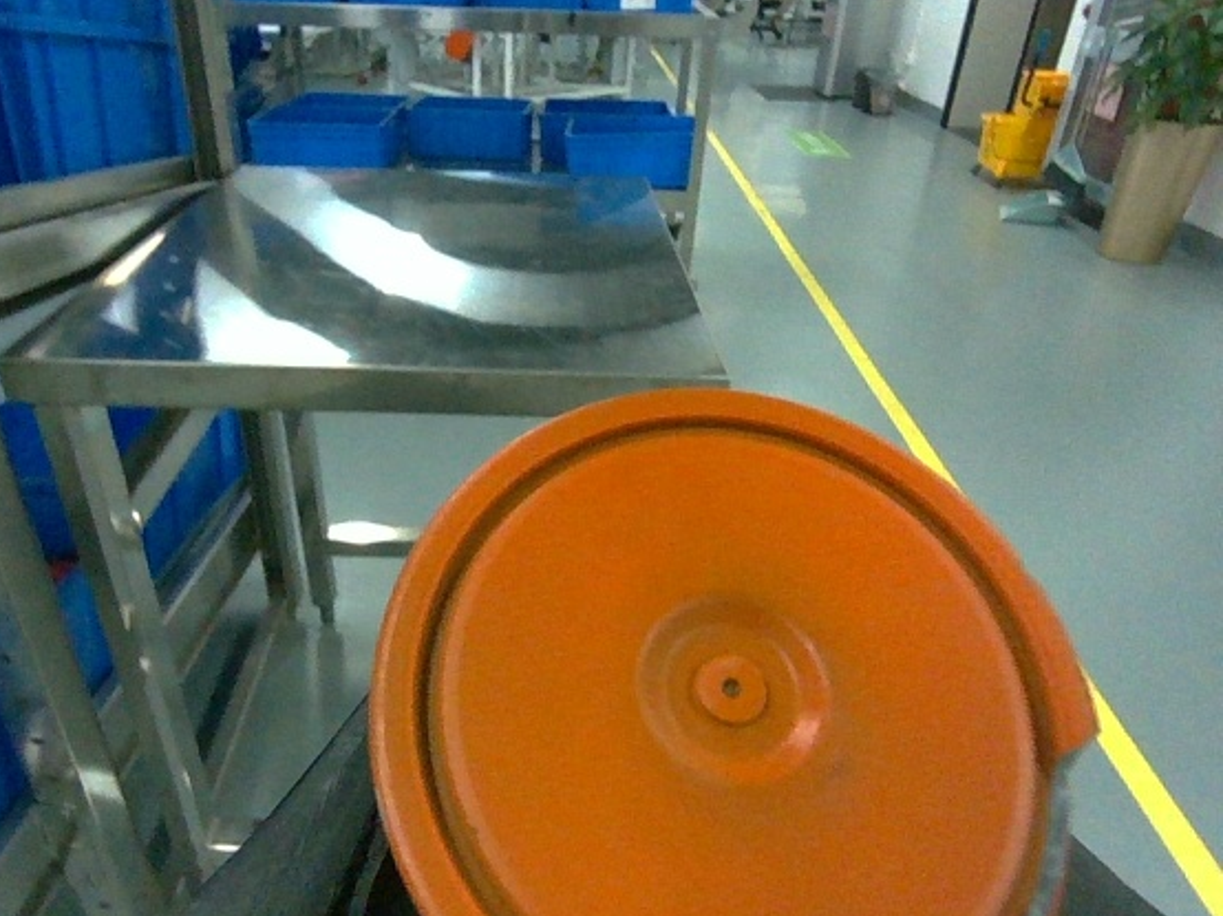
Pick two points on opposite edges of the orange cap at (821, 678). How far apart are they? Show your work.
True size ≈ 5.2 cm
Edges: (376, 678), (1082, 678)
Apparent size = 1082 - 376 = 706 px
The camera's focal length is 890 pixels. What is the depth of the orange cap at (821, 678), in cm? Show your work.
Depth = focal length · true size / apparent size = 890 · 5.2 / 706 = 6.6 cm
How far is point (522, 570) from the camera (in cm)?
6.6
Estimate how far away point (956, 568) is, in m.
0.065
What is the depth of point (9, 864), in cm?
76.5
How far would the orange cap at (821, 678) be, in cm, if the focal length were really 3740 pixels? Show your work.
Depth = focal length · true size / apparent size = 3740 · 5.2 / 706 = 27.5 cm
